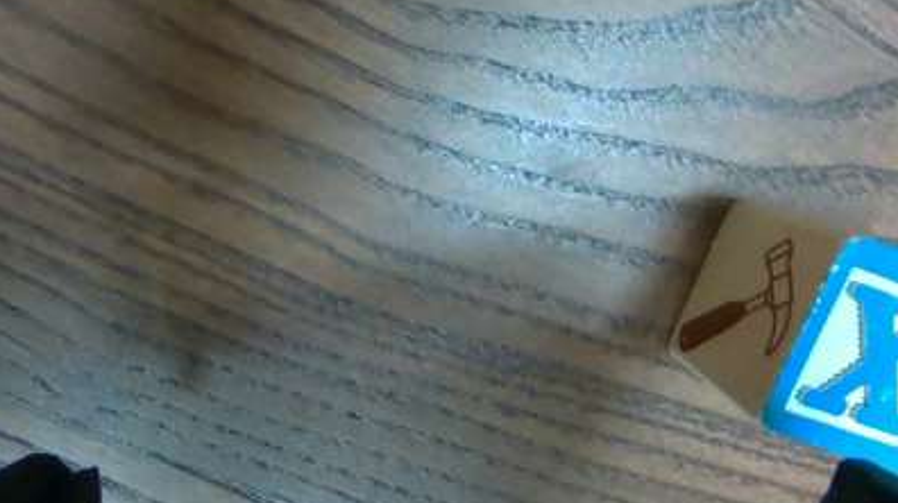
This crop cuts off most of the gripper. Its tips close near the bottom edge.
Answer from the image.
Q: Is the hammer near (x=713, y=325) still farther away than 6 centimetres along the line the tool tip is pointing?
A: No.
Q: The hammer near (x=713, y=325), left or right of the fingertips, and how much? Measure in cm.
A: Right: 4.8 centimetres.
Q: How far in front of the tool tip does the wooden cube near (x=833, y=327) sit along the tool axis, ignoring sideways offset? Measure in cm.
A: About 1.8 centimetres.
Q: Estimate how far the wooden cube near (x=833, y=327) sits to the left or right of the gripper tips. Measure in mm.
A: Right: 58 millimetres.
